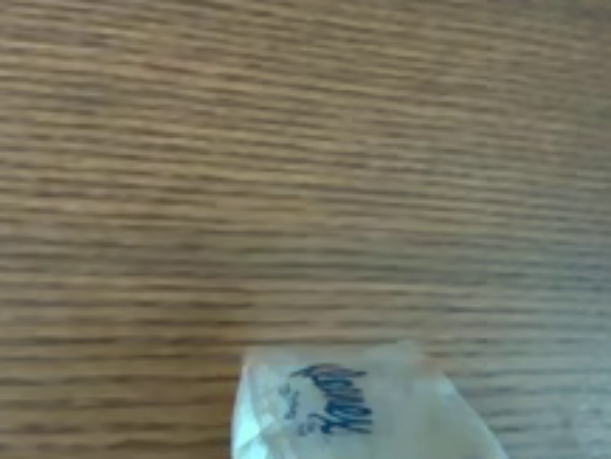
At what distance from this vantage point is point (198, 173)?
0.486 ft

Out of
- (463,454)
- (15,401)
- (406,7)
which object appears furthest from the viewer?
(406,7)

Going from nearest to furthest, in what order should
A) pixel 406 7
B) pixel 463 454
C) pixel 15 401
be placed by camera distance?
pixel 463 454, pixel 15 401, pixel 406 7

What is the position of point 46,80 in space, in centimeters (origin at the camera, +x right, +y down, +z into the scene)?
(-3.8, -2.2, 14.3)

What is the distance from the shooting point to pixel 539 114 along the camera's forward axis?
0.166 m

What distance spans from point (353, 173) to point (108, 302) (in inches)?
1.78

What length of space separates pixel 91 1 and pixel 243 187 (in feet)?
0.117

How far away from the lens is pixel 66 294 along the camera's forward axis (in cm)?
14.1

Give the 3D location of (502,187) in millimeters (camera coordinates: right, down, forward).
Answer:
(35, -7, 163)

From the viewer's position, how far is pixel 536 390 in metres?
0.161

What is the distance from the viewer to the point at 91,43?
145 millimetres

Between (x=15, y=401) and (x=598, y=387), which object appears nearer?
(x=15, y=401)

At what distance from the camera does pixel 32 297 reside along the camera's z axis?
14.0 centimetres

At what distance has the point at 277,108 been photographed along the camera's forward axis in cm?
15.3

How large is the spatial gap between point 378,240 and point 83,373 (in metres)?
0.052

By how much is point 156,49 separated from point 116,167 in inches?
0.77

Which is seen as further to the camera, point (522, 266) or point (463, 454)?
point (522, 266)

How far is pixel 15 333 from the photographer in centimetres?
13.9

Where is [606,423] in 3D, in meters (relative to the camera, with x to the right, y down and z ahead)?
(0.057, 0.036, 0.165)

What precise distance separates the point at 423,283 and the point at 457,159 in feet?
0.074

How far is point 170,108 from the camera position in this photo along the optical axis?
0.148m

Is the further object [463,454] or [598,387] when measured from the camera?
[598,387]
